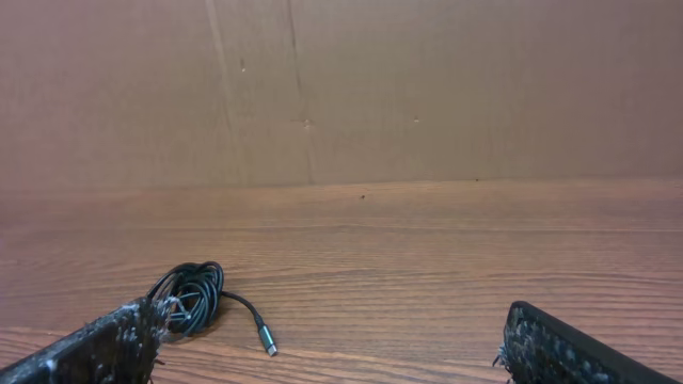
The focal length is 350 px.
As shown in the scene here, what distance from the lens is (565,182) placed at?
554 millimetres

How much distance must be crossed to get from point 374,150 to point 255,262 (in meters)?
0.29

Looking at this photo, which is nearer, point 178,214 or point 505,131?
point 505,131

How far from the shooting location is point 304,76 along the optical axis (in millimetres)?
583

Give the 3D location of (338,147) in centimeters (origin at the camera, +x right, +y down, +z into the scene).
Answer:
(0.1, -7.6, 62.3)

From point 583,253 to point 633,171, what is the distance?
270 mm

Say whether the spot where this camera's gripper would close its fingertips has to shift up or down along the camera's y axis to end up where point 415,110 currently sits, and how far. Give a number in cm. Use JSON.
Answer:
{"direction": "up", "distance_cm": 16.7}

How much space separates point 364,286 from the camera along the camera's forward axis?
384 millimetres

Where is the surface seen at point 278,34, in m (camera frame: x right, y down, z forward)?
(-0.099, -0.254, 0.564)

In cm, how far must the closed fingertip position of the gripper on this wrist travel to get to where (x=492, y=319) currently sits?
28.2

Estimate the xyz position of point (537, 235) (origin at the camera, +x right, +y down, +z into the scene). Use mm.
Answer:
(251, 57, 435)

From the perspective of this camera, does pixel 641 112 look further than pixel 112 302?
Yes

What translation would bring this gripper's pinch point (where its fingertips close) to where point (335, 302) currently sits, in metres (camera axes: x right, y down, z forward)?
(-0.003, 0.084, 0.271)

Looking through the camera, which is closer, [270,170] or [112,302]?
[112,302]

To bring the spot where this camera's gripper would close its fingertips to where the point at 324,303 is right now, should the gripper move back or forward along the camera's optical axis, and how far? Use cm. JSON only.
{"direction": "forward", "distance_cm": 27.1}

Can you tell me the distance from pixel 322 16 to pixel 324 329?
0.46 metres

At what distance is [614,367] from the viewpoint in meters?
0.06

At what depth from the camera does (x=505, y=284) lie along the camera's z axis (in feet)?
1.19

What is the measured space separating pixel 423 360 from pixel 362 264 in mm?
147

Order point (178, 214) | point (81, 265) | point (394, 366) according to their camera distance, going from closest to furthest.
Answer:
1. point (394, 366)
2. point (81, 265)
3. point (178, 214)

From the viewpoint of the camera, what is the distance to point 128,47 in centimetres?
61.7

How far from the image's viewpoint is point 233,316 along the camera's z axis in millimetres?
363

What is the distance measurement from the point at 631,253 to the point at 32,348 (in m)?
0.65

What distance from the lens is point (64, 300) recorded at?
16.53 inches

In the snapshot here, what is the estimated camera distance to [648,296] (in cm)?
32.6

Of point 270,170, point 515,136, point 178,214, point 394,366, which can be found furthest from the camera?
point 270,170

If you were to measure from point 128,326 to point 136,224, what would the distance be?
0.60 meters
